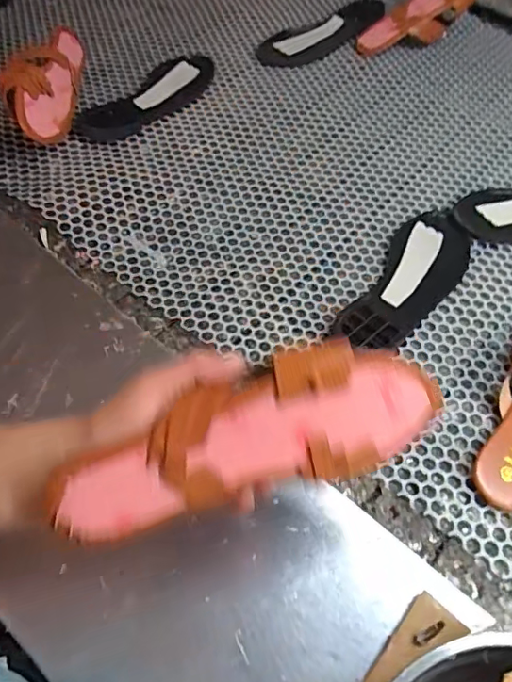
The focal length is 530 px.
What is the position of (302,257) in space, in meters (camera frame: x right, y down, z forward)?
(0.055, -0.099, 0.619)

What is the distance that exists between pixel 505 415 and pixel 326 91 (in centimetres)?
59.3

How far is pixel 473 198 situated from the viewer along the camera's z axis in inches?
26.22

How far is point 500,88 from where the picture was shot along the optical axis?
2.666 ft

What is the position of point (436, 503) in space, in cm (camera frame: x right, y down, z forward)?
(15.8, 14.2, 46.5)

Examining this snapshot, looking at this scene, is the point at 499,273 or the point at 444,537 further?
the point at 499,273

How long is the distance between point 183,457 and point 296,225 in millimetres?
410

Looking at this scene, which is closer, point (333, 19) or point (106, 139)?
point (106, 139)

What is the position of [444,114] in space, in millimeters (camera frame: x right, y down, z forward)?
(287, -345, 777)

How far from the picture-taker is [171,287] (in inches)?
23.26

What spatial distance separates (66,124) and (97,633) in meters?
0.627

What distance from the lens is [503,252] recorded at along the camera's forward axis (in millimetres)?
630

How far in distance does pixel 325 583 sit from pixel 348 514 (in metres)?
0.056

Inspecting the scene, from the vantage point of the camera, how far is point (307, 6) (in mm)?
989

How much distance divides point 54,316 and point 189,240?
0.181 m

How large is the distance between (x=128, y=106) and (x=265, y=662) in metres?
0.717

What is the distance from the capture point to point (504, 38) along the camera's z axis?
89.2 centimetres

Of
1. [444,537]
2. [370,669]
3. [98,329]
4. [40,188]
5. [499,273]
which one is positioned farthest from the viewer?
[40,188]

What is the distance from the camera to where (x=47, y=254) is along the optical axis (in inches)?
23.55

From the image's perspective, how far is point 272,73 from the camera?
33.40 inches

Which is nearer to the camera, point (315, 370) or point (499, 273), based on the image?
point (315, 370)

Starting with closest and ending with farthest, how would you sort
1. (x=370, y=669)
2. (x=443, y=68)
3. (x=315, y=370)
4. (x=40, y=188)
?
(x=315, y=370) → (x=370, y=669) → (x=40, y=188) → (x=443, y=68)

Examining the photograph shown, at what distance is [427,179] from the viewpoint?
0.694m
